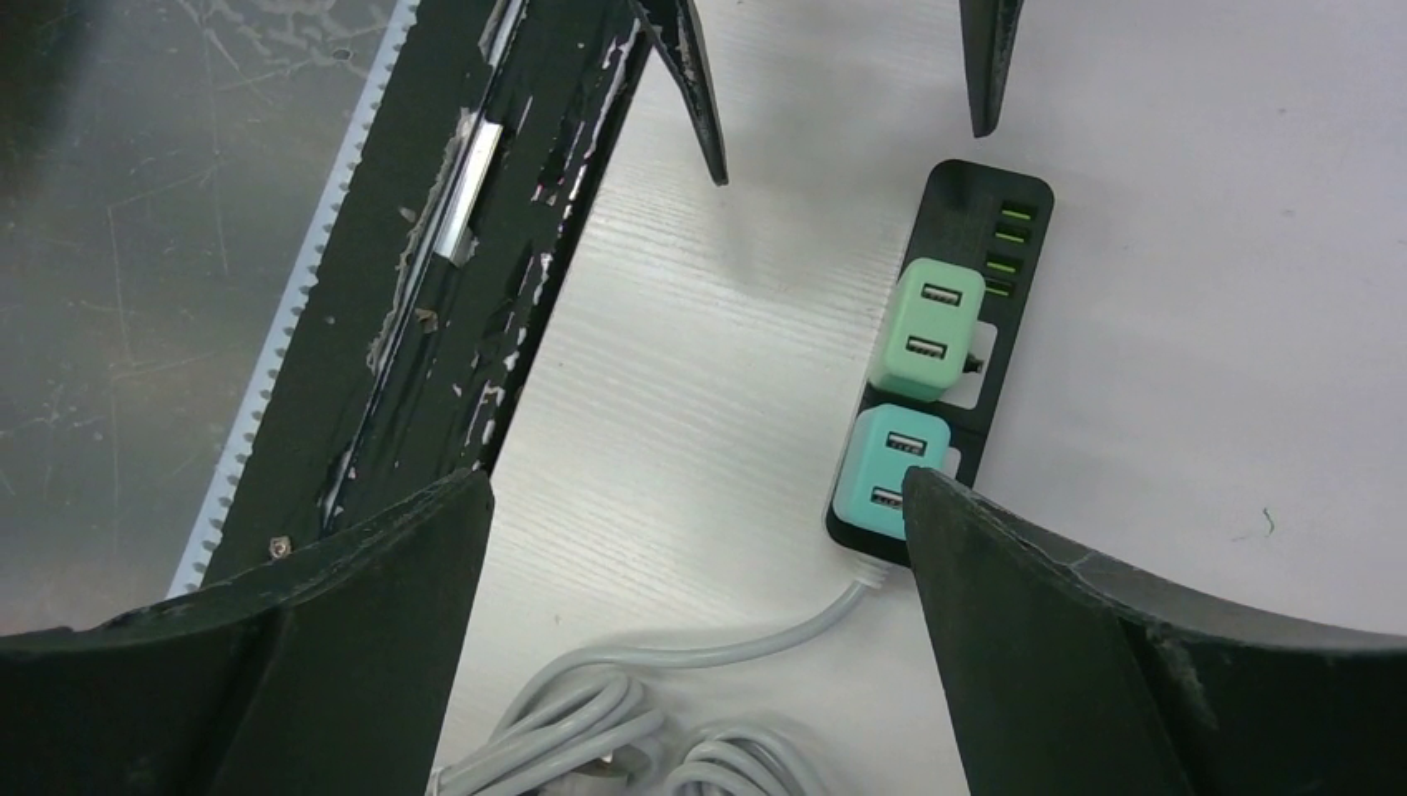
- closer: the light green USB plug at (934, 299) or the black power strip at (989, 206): light green USB plug
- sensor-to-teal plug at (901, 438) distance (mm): 225
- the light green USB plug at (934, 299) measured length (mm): 44
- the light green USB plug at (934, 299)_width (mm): 28
